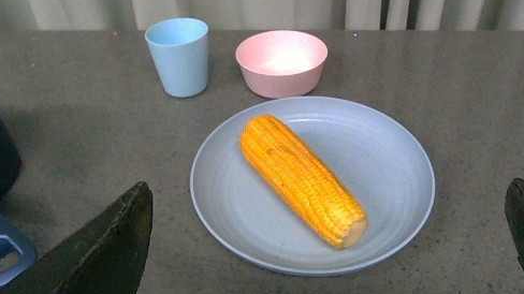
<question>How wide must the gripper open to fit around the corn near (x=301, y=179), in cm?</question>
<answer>4.9 cm</answer>
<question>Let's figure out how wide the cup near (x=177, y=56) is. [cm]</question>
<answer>6.5 cm</answer>
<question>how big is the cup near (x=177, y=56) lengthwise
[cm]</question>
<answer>10.2 cm</answer>
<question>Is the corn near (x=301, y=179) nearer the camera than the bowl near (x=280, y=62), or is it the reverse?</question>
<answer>the corn</answer>
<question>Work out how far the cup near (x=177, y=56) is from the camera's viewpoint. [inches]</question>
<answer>19.9 in</answer>
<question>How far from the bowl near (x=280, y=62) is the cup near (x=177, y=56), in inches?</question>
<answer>6.1 in</answer>
